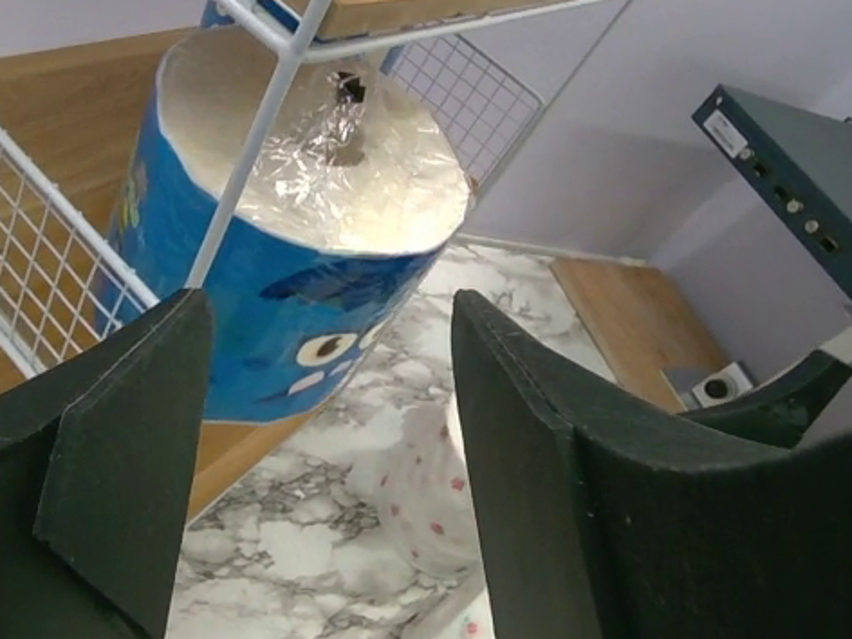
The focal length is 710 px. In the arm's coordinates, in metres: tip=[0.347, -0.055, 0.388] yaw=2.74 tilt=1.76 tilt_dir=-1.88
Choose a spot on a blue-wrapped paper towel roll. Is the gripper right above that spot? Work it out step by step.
Blue-wrapped paper towel roll: pixel (354, 201)
Where the gripper would land: below the image
Offset right in the image ≈ 0.013 m
Offset up in the image ≈ 0.061 m
Image right, in the arm's axes = (cos(yaw), sin(yaw)) = (cos(2.74), sin(2.74)) = (-0.920, 0.391)
Image up, in the arm's axes = (-sin(yaw), cos(yaw)) = (-0.391, -0.920)
Move = offset right × image right + offset up × image up = 0.013 × (-0.920, 0.391) + 0.061 × (-0.391, -0.920) = (-0.036, -0.051) m
Goal = tip + move = (0.347, -0.055) + (-0.036, -0.051) = (0.311, -0.106) m
Distance to move = √((-0.036)² + (-0.051)²) = 0.062 m
Lined up (within 0.02 m)? 0.062 ≥ 0.02, so no
